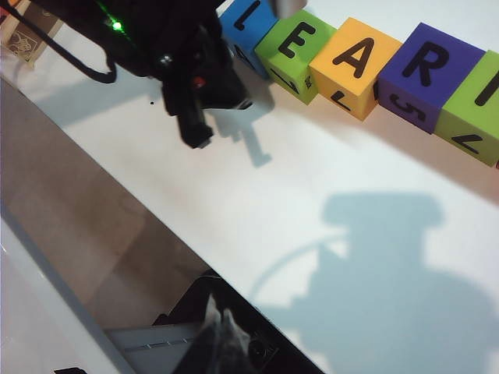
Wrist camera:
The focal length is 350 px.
Q: Would you say the green block at column 286, row 51 is left or right of the gripper?
A: Right.
Q: Check the distance from my fingertips to the yellow-orange cube at column 345, row 68. (Unit: cm)
A: 23.2cm.
Q: Q: in the gripper's own frame, how should the end effector translate to align with the purple cube at column 425, row 72 (cm)?
A: 12.6cm to the right, 1.9cm up.
Q: What distance separates the purple cube at column 425, row 72 from the camera (cm)?
A: 25.2cm.
Q: Report the distance the blue block at column 246, row 21 lies ahead of the fingertips along the gripper's heading. (Unit: cm)
A: 28.1cm.
